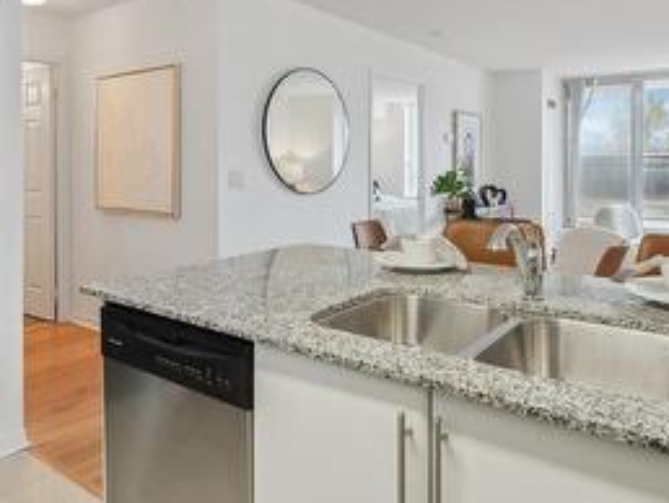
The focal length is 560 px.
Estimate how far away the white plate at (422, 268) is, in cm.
176.1
